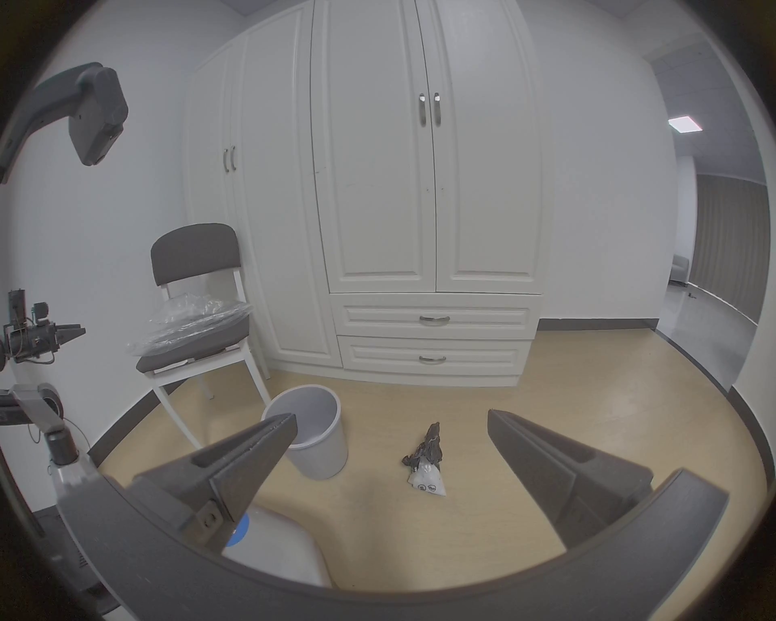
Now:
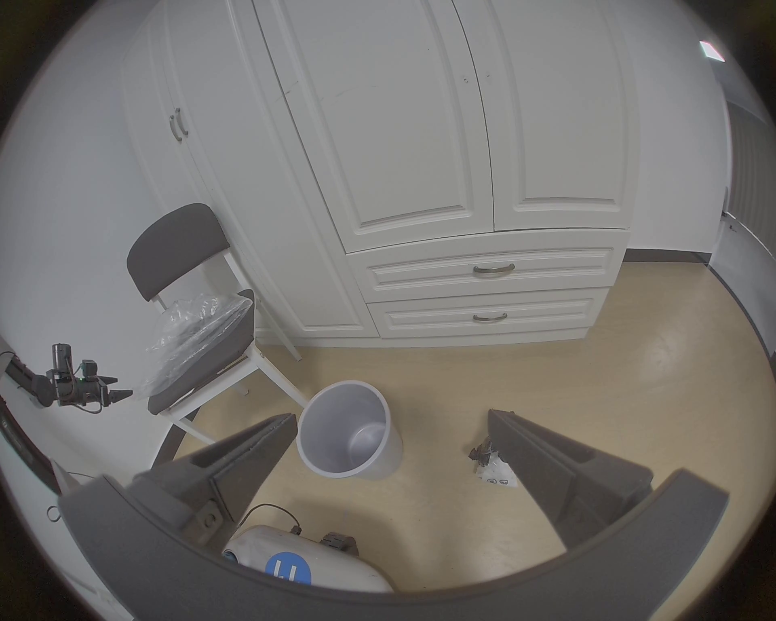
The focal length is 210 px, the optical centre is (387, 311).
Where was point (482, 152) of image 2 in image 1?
[431, 237]
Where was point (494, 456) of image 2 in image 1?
[424, 462]
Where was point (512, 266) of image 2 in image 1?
[448, 317]
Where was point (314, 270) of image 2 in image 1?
[302, 301]
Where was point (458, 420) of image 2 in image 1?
[398, 439]
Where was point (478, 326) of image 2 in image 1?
[423, 366]
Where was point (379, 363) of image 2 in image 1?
[338, 390]
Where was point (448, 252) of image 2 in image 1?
[402, 303]
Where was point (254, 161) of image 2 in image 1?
[281, 210]
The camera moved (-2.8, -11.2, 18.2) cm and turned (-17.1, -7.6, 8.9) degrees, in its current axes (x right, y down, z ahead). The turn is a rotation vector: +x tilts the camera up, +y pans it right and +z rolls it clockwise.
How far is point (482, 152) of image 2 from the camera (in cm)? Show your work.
Match in image 1: (431, 237)
Lens distortion: too large to triangulate
Depth: about 34.5 cm
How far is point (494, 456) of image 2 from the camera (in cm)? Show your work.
Match in image 1: (424, 462)
Lens distortion: too large to triangulate
Depth: about 40.3 cm
